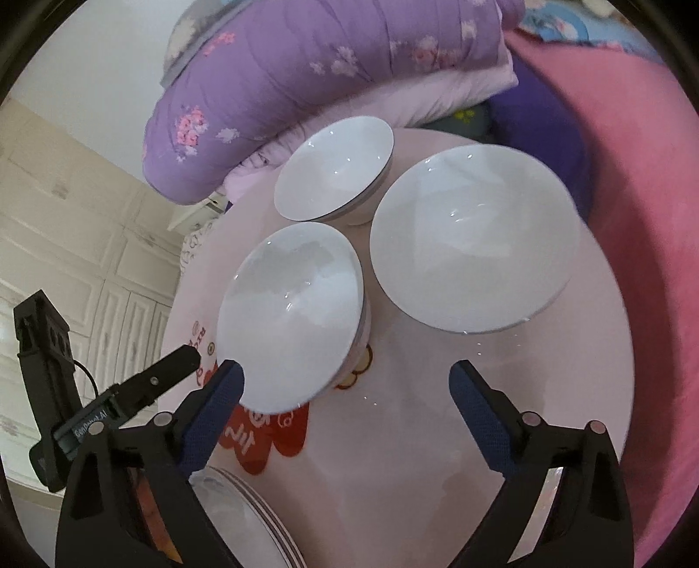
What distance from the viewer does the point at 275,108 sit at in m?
0.41

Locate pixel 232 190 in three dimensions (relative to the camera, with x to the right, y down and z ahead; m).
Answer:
(-0.293, -0.255, 0.637)

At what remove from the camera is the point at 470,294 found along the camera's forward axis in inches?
5.35

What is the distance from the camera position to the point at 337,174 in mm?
241

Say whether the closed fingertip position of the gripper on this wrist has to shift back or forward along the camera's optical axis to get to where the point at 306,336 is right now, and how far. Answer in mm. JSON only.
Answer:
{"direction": "forward", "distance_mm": 71}

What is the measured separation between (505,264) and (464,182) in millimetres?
57

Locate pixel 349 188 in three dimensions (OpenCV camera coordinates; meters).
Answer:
(0.006, -0.092, 0.239)

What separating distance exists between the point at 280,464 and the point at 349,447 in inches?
2.98

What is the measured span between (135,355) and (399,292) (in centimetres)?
187.9

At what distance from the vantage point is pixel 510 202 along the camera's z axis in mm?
135

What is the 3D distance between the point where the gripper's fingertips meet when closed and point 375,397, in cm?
6.8

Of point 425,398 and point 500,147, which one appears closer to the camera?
point 500,147

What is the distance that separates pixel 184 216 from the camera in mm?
1314

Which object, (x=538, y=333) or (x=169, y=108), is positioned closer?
(x=538, y=333)

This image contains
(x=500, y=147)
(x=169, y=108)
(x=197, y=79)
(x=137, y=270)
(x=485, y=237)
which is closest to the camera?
(x=500, y=147)

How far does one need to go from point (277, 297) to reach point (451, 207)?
0.14m

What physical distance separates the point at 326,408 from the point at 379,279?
119 millimetres

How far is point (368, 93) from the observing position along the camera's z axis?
0.45 metres

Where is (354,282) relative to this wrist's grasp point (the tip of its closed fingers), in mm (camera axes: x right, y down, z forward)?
(5, -39, 12)

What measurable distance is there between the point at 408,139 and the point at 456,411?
259 mm

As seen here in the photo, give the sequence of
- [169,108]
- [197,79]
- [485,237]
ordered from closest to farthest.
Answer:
[485,237]
[197,79]
[169,108]

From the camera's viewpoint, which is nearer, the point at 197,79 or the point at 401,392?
the point at 401,392

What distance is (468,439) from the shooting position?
13.3 cm

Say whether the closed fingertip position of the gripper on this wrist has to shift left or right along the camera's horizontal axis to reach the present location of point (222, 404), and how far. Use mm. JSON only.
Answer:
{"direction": "left", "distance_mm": 45}

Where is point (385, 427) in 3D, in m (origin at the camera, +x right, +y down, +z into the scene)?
(0.029, 0.097, 0.165)

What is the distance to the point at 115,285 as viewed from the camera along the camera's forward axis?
4.198ft

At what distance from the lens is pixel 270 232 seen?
31.8 cm
